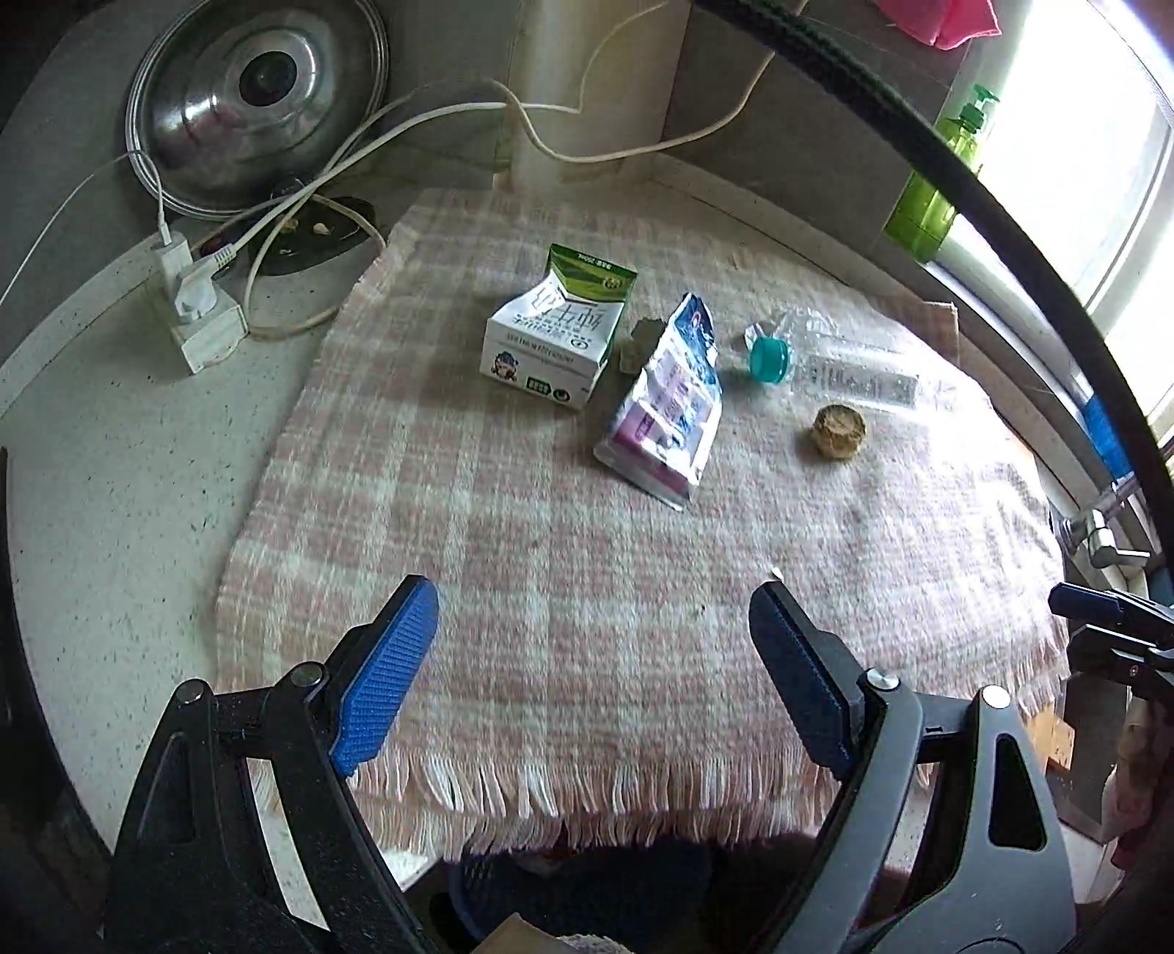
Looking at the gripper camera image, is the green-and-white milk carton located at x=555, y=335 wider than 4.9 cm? Yes.
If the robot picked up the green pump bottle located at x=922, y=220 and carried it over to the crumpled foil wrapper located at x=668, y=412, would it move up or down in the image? Down.
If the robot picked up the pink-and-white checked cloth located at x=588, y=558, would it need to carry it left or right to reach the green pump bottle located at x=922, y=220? Right.
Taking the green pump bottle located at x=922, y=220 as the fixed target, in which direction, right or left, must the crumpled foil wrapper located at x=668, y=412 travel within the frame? Right.
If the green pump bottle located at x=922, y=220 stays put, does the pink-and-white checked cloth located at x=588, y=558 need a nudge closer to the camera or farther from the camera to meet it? Farther.
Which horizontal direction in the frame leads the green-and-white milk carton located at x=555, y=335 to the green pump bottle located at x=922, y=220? Right.
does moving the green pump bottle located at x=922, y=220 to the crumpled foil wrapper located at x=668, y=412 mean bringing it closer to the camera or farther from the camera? Closer.
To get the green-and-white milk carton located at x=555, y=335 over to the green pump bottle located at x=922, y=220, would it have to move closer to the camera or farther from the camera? Farther.
